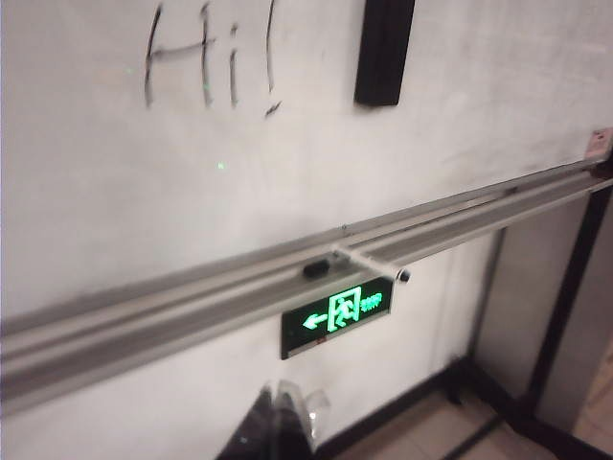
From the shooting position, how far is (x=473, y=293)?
1.445m

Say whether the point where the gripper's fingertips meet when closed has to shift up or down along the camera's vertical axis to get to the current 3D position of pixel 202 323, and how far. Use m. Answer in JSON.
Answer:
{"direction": "down", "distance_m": 0.058}

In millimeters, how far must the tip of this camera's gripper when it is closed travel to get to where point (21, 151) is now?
329

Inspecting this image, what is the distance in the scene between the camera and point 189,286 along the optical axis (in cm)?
46.7

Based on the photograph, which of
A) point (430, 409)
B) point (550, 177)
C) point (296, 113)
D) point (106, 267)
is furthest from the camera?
point (430, 409)

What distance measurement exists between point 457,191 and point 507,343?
963 millimetres

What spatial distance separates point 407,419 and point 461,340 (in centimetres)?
34.2

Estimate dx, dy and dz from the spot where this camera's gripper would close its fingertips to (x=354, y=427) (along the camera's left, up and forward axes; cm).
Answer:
(-13.6, -58.1, 127.8)

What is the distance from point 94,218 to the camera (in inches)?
15.03

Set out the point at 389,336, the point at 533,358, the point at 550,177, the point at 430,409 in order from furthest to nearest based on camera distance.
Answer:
the point at 430,409 > the point at 533,358 > the point at 389,336 > the point at 550,177

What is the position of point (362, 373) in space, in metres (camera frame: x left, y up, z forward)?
(-0.134, -0.399, 1.222)

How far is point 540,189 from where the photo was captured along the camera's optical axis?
0.870m

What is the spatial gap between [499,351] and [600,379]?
0.316 metres

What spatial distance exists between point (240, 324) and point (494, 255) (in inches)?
45.99

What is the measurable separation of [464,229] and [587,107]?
440mm

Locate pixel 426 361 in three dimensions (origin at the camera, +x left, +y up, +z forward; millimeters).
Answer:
(-374, -436, 1455)

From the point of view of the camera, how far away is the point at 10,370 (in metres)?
0.371

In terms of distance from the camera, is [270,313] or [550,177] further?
[550,177]

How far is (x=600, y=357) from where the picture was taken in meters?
1.218

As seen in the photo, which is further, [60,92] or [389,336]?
[389,336]

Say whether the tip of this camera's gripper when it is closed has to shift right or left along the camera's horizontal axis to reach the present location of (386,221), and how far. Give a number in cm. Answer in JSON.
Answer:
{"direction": "right", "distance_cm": 11.5}

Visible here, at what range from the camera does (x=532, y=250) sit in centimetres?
128.7

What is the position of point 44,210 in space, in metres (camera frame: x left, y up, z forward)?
(0.219, 0.017, 0.354)

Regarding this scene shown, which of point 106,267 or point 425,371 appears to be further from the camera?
point 425,371

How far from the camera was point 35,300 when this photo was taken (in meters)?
0.381

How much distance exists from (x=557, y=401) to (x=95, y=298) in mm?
1421

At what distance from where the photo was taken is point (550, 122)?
2.658ft
